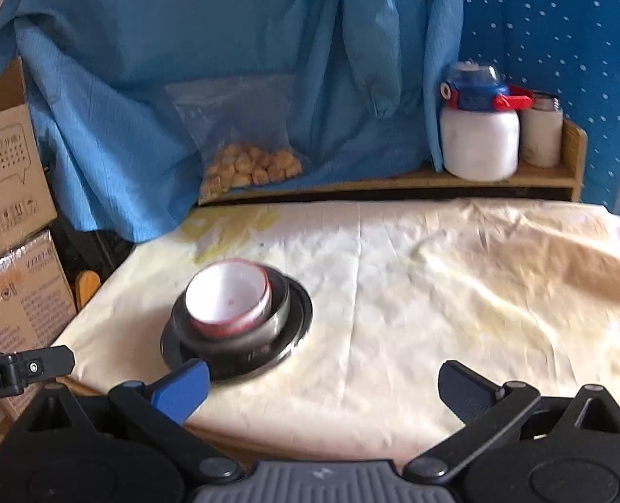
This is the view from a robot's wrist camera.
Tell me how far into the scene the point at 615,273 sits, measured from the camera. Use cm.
30.9 cm

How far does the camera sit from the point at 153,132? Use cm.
54.6 cm

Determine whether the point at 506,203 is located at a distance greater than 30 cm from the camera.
yes

